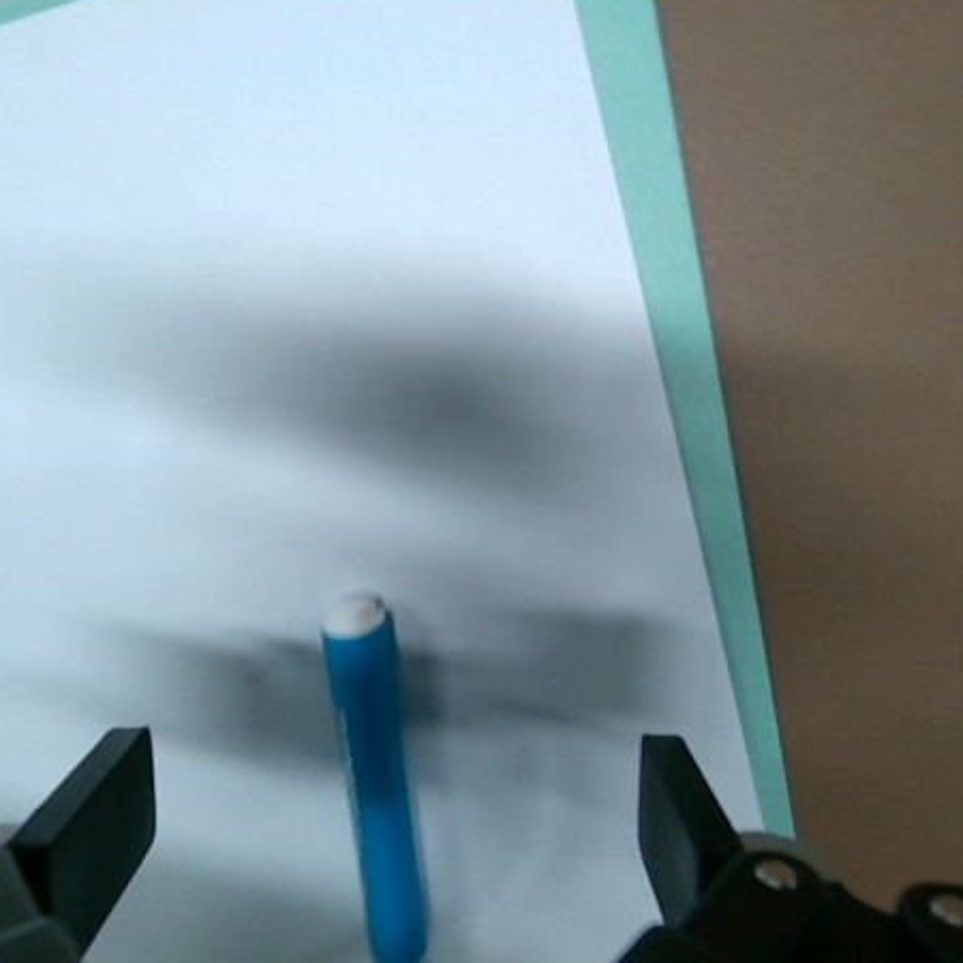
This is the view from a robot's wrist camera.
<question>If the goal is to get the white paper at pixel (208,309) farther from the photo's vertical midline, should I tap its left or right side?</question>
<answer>right</answer>
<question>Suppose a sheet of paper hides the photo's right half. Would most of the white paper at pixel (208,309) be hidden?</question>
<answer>no</answer>
